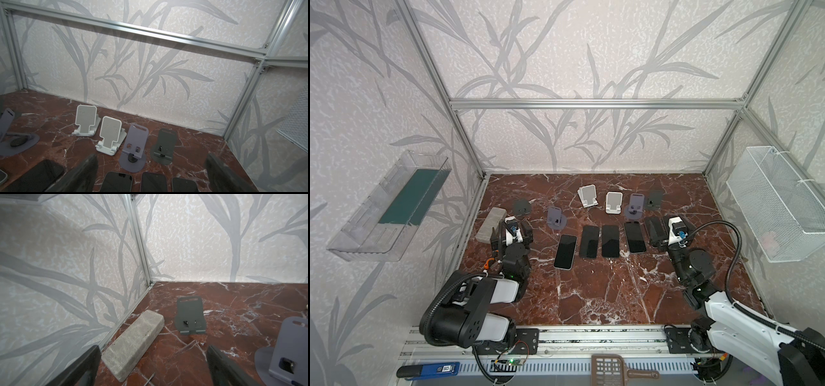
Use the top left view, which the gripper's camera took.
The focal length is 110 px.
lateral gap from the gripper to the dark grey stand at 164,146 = 0.05 meters to the right.
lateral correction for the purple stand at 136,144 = Left.
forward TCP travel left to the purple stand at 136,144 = 0.16 meters.
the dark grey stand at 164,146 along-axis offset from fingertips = 0.18 meters.
